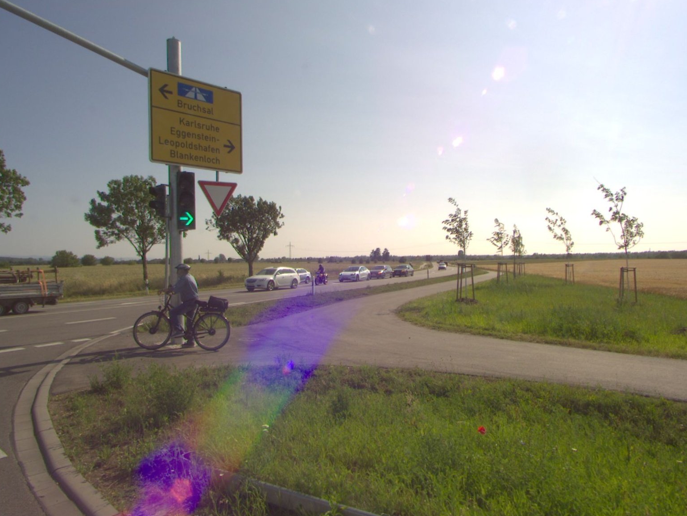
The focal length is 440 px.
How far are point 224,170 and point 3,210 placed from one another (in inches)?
946

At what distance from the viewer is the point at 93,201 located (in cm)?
3535

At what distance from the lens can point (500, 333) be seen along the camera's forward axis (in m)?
11.6

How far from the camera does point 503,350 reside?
929 centimetres

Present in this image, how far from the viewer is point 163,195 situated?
1500 inches

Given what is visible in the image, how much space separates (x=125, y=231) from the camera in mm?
36193

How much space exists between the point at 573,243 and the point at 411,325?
28.4 meters

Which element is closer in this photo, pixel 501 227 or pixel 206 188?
pixel 206 188

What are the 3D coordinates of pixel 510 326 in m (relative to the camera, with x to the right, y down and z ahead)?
(4.70, 1.86, 12.30)

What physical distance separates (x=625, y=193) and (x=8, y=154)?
35763mm

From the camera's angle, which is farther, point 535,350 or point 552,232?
point 552,232

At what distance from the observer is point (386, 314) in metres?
16.3

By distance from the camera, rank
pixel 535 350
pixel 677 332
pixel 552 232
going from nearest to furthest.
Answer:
pixel 535 350 → pixel 677 332 → pixel 552 232

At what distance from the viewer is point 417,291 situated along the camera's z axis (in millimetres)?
28668

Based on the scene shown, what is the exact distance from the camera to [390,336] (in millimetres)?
10840

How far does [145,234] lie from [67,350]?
106 ft

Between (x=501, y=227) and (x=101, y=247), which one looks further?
(x=101, y=247)

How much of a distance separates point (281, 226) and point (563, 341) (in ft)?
147

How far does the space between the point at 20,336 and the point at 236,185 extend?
6125 mm

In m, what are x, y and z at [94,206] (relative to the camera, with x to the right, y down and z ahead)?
(-20.06, -3.98, 35.38)

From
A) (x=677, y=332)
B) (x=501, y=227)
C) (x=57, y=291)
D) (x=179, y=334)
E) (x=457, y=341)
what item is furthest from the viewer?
(x=501, y=227)

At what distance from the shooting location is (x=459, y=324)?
1293 cm

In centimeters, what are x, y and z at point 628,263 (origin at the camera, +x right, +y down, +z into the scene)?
(1386, 26, 2124)
